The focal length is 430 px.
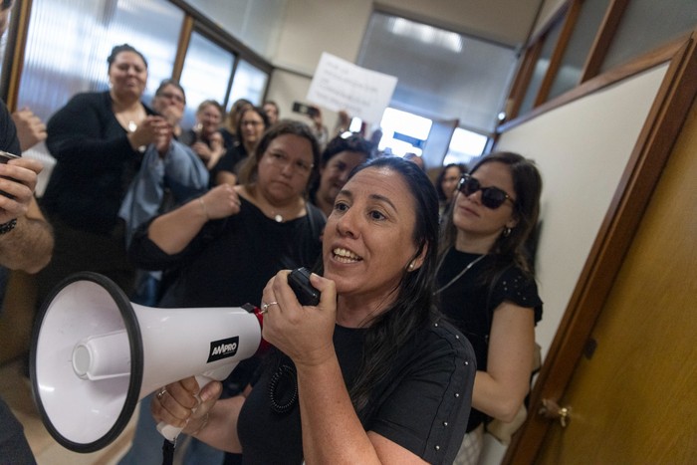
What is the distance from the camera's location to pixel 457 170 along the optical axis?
337 centimetres

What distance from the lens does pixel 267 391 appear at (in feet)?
3.39

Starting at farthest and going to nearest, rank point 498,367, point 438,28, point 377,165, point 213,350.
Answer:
point 438,28 > point 498,367 > point 377,165 > point 213,350

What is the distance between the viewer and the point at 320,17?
581 centimetres

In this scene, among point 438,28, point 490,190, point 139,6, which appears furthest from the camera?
point 438,28

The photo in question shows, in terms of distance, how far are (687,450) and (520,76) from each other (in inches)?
189

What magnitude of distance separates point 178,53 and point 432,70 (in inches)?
131

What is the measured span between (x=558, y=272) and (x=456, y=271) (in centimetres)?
54

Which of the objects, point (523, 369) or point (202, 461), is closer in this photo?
point (523, 369)

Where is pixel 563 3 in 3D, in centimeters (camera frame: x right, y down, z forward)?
(178, -190, 360)

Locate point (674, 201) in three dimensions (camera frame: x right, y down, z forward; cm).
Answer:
(94, -9, 125)

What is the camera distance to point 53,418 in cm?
74

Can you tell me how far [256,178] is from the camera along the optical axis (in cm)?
180

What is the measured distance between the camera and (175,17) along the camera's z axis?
3648mm

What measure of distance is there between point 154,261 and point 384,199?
0.97 m

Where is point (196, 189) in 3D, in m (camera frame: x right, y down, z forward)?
(-0.82, -0.23, 2.35)

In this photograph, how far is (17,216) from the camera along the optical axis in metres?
1.04

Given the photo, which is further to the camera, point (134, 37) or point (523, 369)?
point (134, 37)

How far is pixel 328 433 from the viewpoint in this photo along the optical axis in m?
0.71

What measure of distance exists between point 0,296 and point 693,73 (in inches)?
81.7

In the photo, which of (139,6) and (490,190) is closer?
(490,190)

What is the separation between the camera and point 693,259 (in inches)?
43.1

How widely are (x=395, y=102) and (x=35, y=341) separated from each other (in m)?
5.57
